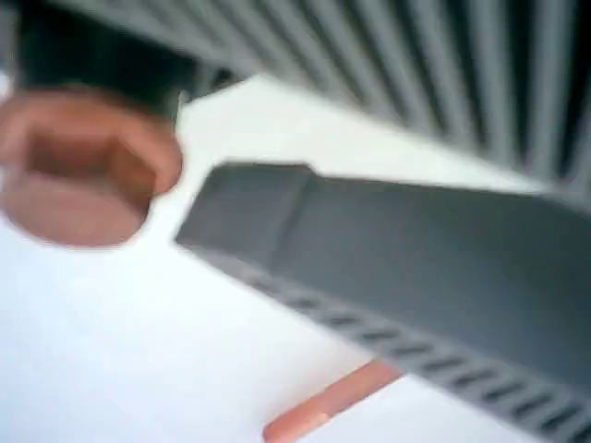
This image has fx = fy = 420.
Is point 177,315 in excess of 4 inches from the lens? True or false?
true
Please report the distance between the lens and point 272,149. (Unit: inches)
12.6 inches
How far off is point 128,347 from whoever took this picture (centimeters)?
22.6 centimeters
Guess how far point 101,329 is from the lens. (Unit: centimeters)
23.2 centimeters
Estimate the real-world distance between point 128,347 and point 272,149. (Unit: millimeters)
170 millimeters
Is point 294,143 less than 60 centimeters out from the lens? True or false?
true
